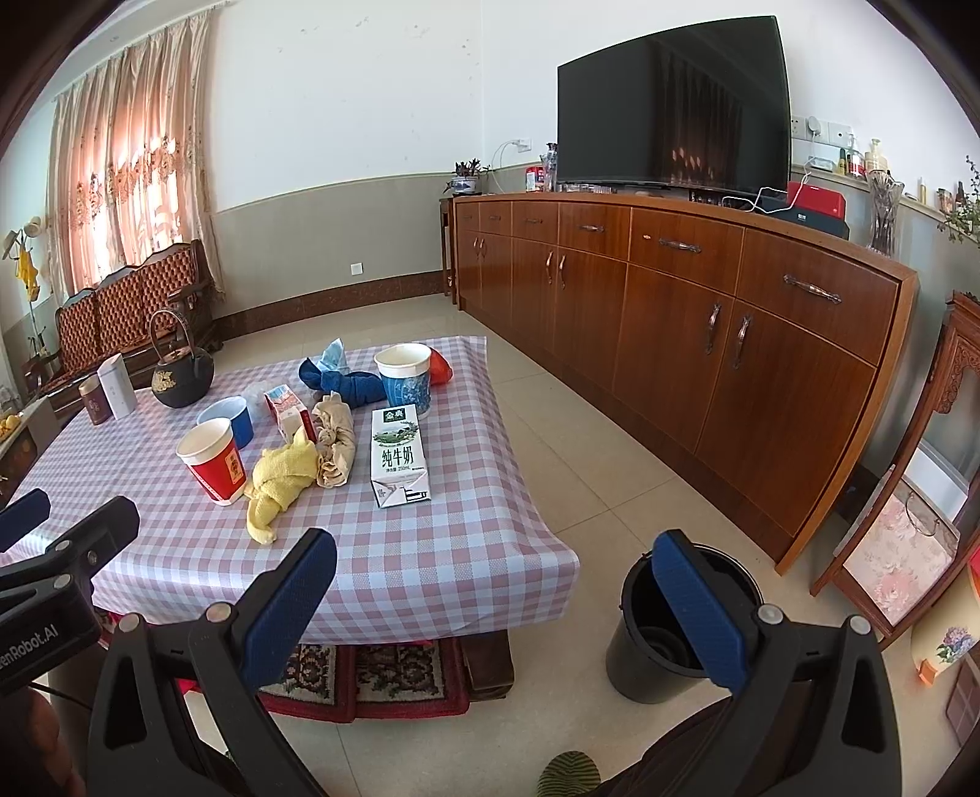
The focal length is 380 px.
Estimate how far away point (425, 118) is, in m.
2.123
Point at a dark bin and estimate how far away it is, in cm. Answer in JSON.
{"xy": [651, 663], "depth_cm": 40.3}
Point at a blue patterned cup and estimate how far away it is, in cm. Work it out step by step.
Position in the image: (403, 366)
Edges: (381, 379), (429, 380)
Apparent size = √((429 − 381)² + (380 − 379)²) = 48 px
Physical size ≈ 5.9 cm
Depth = focal length × physical size ÷ apparent size = 380 × 5.9 ÷ 48 = 46.7 cm
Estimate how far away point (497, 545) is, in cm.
31.0
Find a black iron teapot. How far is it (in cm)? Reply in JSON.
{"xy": [185, 372], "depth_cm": 51.8}
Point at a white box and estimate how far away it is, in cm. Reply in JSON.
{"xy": [399, 474], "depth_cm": 33.6}
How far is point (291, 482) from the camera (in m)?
0.343
